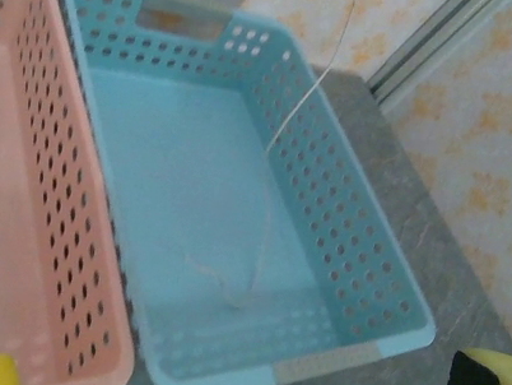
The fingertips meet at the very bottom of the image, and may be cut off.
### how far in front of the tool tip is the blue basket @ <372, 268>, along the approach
24.0 centimeters in the pointing direction.

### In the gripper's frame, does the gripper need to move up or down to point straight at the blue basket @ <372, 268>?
It's down in the gripper's frame.

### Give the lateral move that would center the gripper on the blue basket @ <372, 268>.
I'd say 10.3 centimeters to the right.

